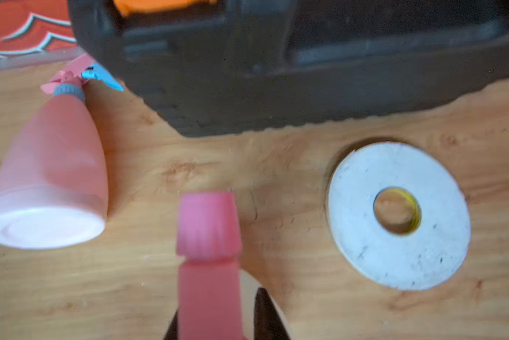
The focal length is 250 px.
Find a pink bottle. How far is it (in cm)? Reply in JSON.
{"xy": [46, 210], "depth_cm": 18.1}
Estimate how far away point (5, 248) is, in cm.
26.3
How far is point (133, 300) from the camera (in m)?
0.240
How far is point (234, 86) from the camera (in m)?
0.142
